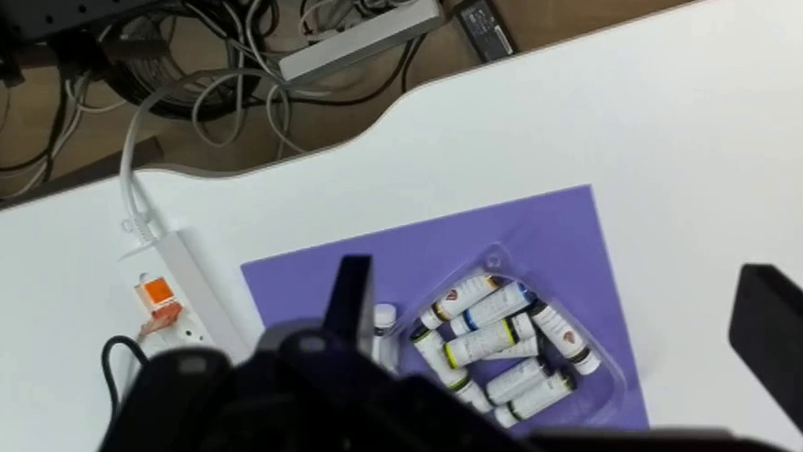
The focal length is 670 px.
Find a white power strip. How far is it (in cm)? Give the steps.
Pixel: (413, 19)
Opposite edges: (283, 76), (440, 7)
Span in the image = sqrt((440 - 283)^2 + (76 - 7)^2) = 171 px
Real span: about 32.0 cm
Distance = focal length * real span / span in the image = 670 * 32.0 / 171 = 125.4 cm
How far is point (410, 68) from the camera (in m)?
1.285
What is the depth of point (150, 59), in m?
1.292
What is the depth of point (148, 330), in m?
0.593
